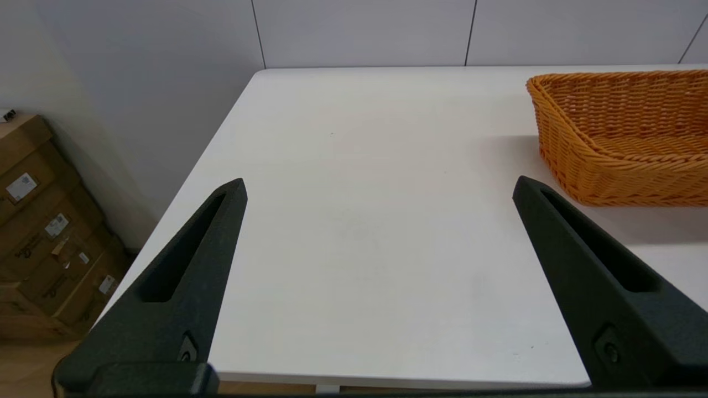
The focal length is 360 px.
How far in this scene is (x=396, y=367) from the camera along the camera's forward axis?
0.276 meters

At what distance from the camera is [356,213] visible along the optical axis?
398mm

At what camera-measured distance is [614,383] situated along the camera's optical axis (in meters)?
0.075

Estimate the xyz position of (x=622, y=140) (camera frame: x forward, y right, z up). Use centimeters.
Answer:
(49.1, 36.5, 8.8)

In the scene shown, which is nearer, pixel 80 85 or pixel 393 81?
pixel 393 81

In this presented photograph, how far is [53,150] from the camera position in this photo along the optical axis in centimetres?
81.6

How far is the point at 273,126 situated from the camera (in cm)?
53.2

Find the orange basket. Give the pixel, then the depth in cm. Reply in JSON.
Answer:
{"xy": [624, 139], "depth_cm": 49.3}

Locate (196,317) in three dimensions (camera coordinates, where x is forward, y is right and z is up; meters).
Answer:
(0.079, -0.036, -0.025)

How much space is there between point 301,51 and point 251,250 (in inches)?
17.90

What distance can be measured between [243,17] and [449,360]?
0.635m

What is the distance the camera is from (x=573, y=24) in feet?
2.094

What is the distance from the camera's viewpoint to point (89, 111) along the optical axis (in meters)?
0.757

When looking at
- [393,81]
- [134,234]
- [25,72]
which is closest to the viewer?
[393,81]

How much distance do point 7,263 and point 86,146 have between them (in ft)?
0.941

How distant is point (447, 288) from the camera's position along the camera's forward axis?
327mm

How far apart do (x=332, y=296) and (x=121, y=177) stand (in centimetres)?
81.0

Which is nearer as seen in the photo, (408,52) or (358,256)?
(358,256)
